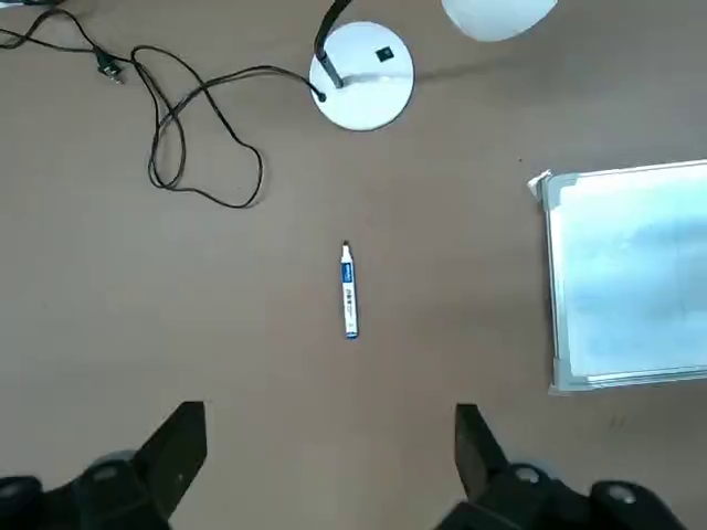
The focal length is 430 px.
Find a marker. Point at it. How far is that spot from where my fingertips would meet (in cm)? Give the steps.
Where the fingertips would meet: pixel (332, 410), depth ≈ 15.6 cm
Marker: pixel (349, 289), depth ≈ 59.9 cm
Ahead = object depth − fingertip depth = 59.9 − 15.6 = 44.3 cm
Right of the fingertips ≈ 0.0 cm
Down from the fingertips ≈ -2.4 cm
Straight-line distance = √(ahead² + right² + down²) = √(44.3² + 0.0² + (-2.4)²) = 44.4 cm
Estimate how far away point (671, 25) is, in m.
0.552
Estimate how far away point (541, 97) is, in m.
0.569
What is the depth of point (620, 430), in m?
0.600
